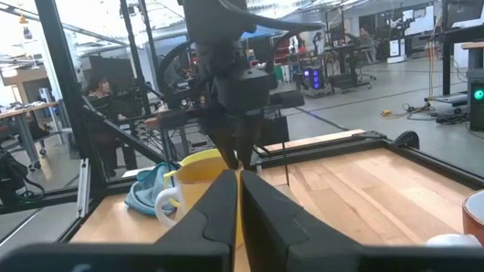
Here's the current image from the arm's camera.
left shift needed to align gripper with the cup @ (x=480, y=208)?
Nope
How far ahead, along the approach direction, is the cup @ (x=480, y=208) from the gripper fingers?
117 mm
